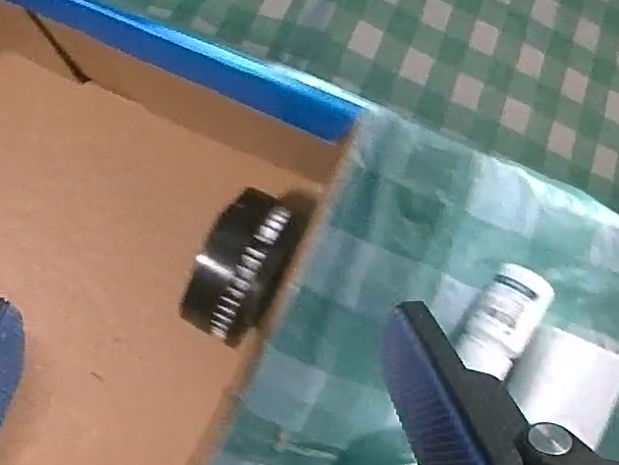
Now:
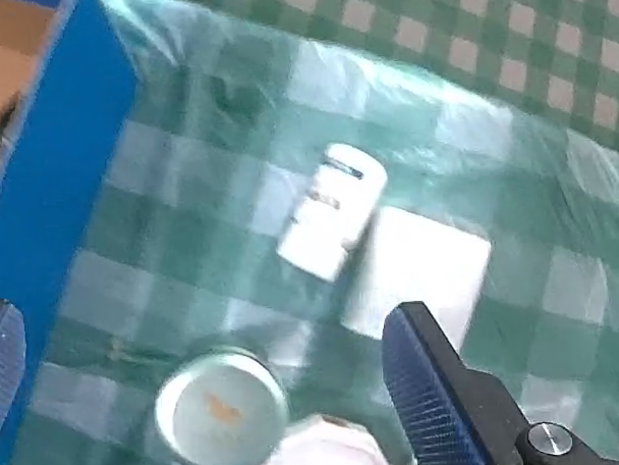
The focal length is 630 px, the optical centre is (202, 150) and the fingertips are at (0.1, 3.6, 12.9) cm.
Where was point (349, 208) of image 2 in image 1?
[521, 326]
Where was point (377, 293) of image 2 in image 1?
[532, 401]
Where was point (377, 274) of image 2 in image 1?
[536, 387]
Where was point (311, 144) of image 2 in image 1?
[483, 258]
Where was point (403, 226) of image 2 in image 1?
[561, 344]
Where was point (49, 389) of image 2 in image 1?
out of view
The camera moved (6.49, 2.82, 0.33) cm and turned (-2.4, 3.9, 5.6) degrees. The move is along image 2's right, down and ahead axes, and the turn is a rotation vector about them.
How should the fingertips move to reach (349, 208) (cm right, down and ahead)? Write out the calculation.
In image 1: (521, 326)
Lens distortion: too large to triangulate
Estimated depth ≈ 23.4 cm
Right of the camera = (x − centre x) × depth / focal length = (349 − 202) × 23.4 / 630 = 5.5 cm
Down from the camera = (y − centre y) × depth / focal length = (208 − 150) × 23.4 / 630 = 2.2 cm
From the fingertips = (right, down, depth) − fingertips = (5.5, 2.2, 23.4) − (0.1, 3.6, 12.9) = (5.4, -1.4, 10.5) cm
If I closed now, would that point be between the fingertips? no
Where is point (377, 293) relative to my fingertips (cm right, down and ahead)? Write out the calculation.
In image 1: (532, 401)
Lens distortion: too large to triangulate
Estimated depth ≈ 22.7 cm
Right of the camera ≈ 6.6 cm
Down from the camera ≈ 5.4 cm
From the fingertips = (right, down, depth) − fingertips = (6.6, 5.4, 22.7) − (0.1, 3.6, 12.9) = (6.5, 1.8, 9.8) cm
If I closed now, would that point be between the fingertips? no
